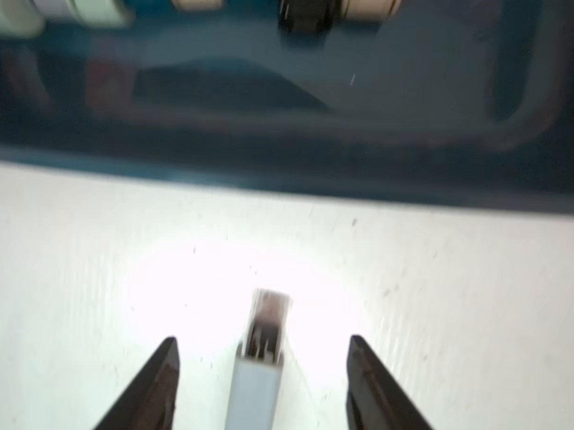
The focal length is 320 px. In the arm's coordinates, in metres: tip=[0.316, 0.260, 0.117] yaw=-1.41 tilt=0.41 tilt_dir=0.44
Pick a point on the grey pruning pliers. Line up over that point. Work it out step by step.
Grey pruning pliers: pixel (253, 401)
Going straight down, the gripper lands at: (290, 250)
Offset right in the picture ≈ -0.018 m
Offset up in the picture ≈ -0.071 m
Picture right, in the arm's axes = (cos(yaw), sin(yaw)) = (cos(-1.41), sin(-1.41)) = (0.160, -0.987)
Picture up, in the arm's axes = (-sin(yaw), cos(yaw)) = (0.987, 0.160)
Move = offset right × picture right + offset up × picture up = -0.018 × (0.160, -0.987) + (-0.071) × (0.987, 0.160) = (-0.073, 0.006) m
New position = tip + move = (0.316, 0.260) + (-0.073, 0.006) = (0.243, 0.266) m
Length of the move = √((-0.073)² + 0.006²) = 0.073 m
Lined up already (within 0.02 m)? 0.073 ≥ 0.02, so no
